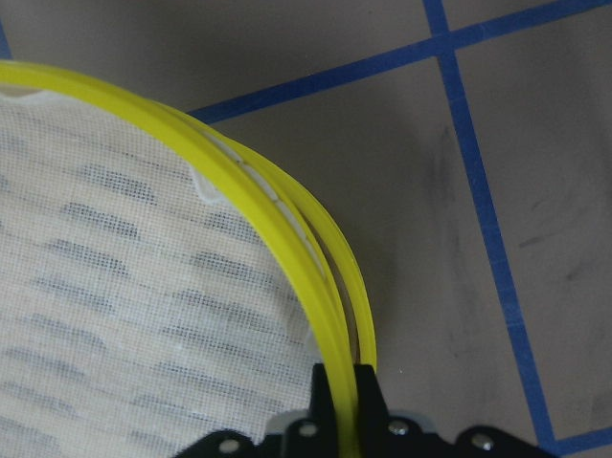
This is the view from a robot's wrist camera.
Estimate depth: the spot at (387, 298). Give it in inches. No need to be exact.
Approx. 10 inches

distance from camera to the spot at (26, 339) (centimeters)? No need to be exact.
Approx. 16 centimeters

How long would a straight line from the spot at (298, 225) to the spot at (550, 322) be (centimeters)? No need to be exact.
Approx. 19 centimeters

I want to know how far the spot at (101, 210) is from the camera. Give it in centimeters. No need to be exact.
Approx. 15 centimeters

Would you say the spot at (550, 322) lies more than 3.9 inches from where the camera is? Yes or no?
Yes

